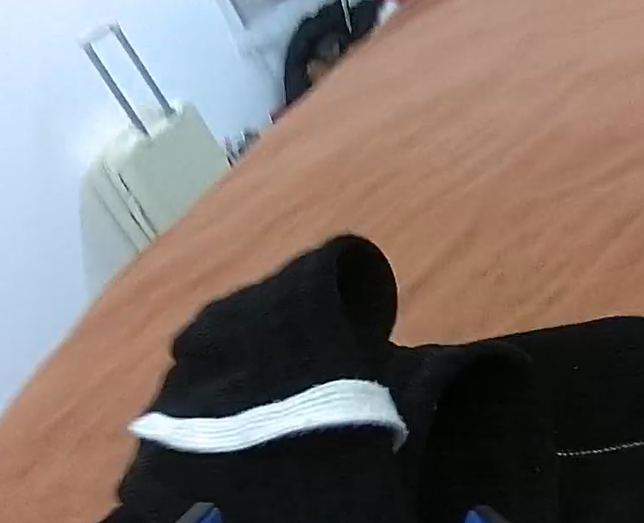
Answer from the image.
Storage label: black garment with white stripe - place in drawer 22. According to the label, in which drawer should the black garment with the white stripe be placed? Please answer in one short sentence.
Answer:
The garment should be placed in drawer 22.
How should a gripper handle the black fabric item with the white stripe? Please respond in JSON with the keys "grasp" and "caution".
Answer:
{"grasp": "Pinch a raised fold of the fabric between the jaws and lift slowly.", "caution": "Avoid catching the surface underneath along with the fabric."}
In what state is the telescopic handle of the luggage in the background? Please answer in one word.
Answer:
Extended
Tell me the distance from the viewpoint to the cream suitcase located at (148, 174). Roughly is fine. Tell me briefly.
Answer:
1.6 m.
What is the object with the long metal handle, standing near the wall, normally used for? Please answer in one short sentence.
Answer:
It is normally used for carrying clothes and personal belongings while travelling.
